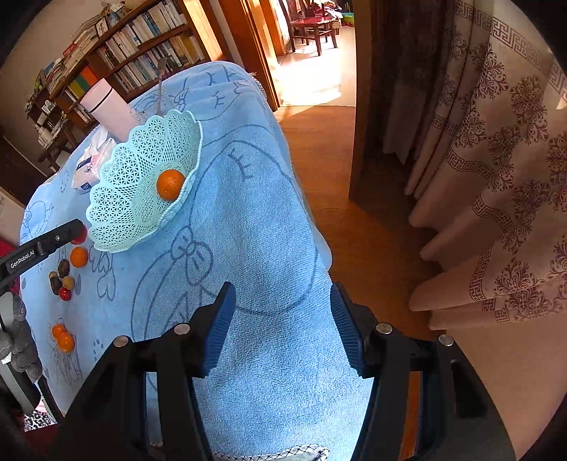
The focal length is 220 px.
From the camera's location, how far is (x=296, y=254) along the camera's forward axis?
0.575 ft

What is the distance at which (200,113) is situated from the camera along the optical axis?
31.4 cm

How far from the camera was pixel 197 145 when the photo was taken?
241 millimetres

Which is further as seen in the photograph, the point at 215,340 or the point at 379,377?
the point at 215,340

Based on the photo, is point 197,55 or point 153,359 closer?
point 153,359

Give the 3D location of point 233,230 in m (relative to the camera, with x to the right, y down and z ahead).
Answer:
(-0.046, -0.002, 0.207)

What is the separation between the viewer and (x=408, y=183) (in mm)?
829

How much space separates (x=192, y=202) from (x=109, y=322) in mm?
214

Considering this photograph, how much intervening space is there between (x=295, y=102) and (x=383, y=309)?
147.4 cm

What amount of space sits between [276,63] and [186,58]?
2.115 feet

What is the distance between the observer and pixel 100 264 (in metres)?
0.256

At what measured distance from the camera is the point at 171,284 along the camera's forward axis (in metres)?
0.218

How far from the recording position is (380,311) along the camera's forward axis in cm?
73.4

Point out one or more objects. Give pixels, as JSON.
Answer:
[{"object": "curtain", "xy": [496, 177]}]

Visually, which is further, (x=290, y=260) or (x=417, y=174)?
(x=417, y=174)

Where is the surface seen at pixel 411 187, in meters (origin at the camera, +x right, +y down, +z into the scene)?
(0.578, -0.198, 0.823)

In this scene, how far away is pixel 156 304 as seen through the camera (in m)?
0.214

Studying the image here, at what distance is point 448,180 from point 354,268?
0.490 metres
